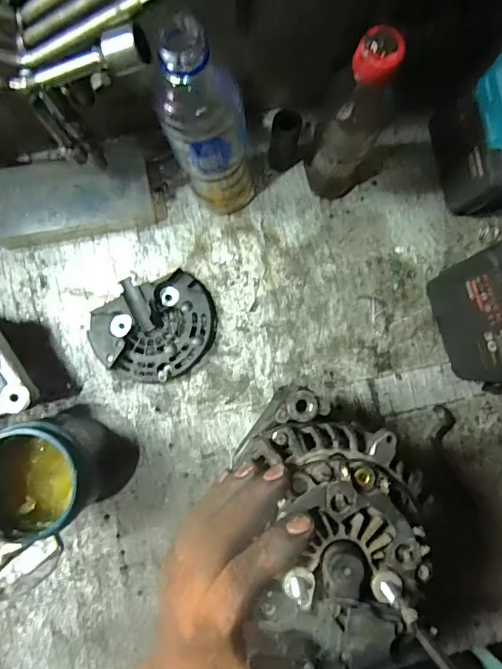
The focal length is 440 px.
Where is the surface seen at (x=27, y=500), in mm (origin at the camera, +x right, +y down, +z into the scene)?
(-192, 143, 383)

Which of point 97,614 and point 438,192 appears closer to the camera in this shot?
point 97,614

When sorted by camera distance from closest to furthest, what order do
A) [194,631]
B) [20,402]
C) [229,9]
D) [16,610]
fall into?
[194,631], [229,9], [20,402], [16,610]

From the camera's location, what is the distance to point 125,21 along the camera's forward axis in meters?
0.209

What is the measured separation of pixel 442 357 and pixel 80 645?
45.2 cm

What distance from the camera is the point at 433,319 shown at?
0.458 m

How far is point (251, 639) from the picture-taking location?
0.260 meters

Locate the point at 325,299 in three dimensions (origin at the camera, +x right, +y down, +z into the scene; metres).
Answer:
(0.078, -0.036, 0.459)

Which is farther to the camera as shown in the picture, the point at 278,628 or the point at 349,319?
the point at 349,319

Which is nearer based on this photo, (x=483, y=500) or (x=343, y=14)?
(x=343, y=14)

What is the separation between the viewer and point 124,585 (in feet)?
1.402

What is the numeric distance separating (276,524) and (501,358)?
235mm

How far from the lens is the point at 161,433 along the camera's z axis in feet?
1.448

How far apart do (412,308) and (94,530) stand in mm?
389

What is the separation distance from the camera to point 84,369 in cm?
44.5

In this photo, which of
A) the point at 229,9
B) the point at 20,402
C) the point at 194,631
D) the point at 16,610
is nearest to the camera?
the point at 194,631

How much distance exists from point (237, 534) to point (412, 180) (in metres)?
0.399

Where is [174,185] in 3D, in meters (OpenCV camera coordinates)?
(-0.081, -0.157, 0.463)

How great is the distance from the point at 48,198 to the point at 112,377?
19.0 cm

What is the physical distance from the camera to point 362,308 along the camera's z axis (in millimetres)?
460

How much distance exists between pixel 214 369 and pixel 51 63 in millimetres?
289

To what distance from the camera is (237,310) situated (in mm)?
454

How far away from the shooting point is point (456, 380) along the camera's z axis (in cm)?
45.7
